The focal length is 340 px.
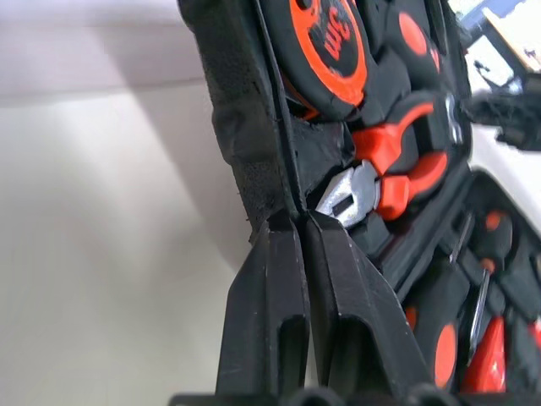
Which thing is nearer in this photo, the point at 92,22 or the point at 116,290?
the point at 116,290

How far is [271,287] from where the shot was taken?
6.4 centimetres

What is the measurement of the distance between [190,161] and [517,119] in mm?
265

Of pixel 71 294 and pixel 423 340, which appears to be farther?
pixel 423 340

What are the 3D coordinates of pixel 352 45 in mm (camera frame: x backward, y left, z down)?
(-125, -31, -60)

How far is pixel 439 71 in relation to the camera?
215mm

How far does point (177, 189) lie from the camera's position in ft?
0.434

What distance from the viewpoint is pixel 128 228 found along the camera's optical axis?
0.377 ft

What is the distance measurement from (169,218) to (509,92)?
0.280 metres

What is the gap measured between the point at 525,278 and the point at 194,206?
207 millimetres

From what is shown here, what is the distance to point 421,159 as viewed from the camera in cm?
19.4

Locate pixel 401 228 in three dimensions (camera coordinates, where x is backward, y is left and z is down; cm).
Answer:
(-15.4, -6.0, 1.1)

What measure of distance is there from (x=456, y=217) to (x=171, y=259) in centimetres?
16.1

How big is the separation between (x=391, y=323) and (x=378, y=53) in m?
0.140

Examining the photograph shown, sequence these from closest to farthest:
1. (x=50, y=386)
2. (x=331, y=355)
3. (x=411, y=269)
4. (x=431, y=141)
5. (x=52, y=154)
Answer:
(x=331, y=355) → (x=50, y=386) → (x=52, y=154) → (x=411, y=269) → (x=431, y=141)

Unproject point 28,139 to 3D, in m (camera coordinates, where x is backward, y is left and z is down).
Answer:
(-0.111, 0.082, -0.022)

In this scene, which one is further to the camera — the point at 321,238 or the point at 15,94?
the point at 15,94

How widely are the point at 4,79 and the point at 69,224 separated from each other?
60mm

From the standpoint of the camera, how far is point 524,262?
0.214m

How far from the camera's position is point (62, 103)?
12.4cm

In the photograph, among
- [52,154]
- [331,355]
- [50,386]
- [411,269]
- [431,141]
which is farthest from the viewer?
[431,141]

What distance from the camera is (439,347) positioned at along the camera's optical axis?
13.4 cm

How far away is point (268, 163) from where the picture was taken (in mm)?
96
